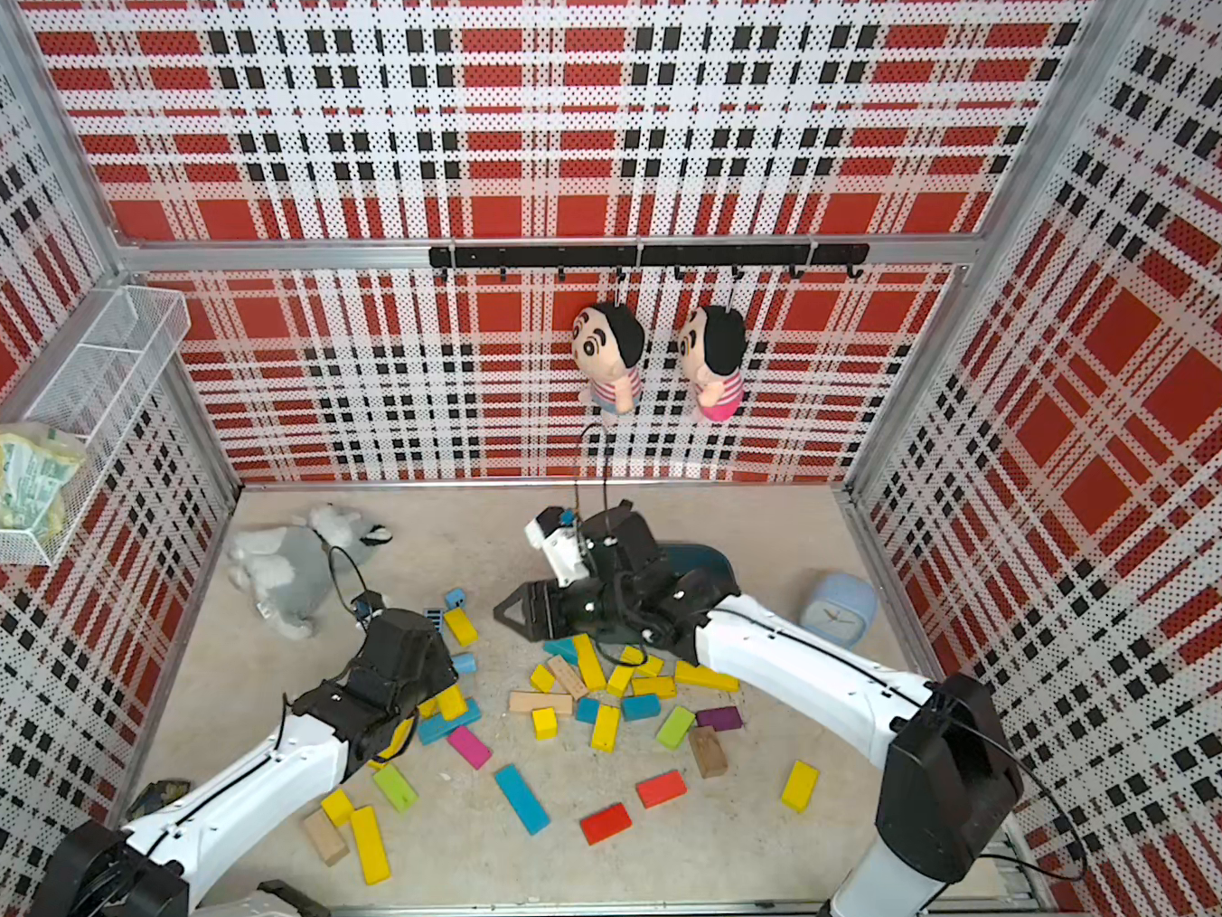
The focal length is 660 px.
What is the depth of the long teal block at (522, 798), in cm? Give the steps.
Actual size: about 10.0 cm
Opposite edges: (500, 765), (543, 830)
Apparent size = sqrt((543 - 500)^2 + (830 - 765)^2) = 78 px
Distance from the camera = focal length * actual size / apparent size = 660 * 10.0 / 78 = 84.6 cm
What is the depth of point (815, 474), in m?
1.26
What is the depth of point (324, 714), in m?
0.60
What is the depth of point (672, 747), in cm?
91.2
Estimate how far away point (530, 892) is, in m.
0.80
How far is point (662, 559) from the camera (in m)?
0.66
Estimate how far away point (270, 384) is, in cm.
110.8
